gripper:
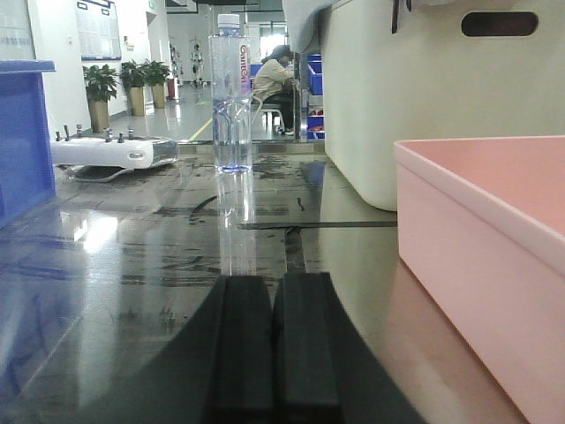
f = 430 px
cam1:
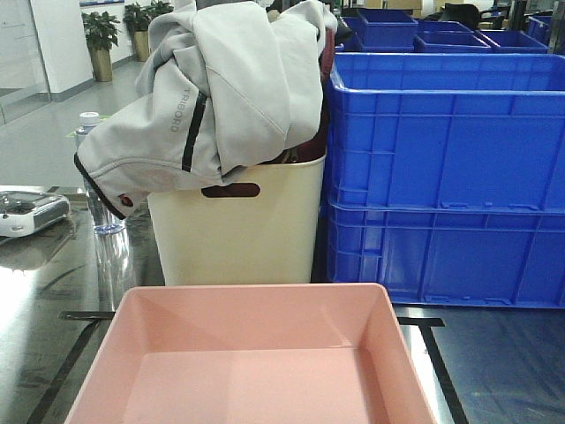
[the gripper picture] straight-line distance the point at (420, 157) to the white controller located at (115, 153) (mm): 441
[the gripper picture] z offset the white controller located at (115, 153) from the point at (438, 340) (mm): 339
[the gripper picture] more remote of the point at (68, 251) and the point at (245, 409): point at (68, 251)
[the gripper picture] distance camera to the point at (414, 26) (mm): 410
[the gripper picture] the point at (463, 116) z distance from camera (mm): 438
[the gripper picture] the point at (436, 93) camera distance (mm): 432
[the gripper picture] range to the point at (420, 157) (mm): 311
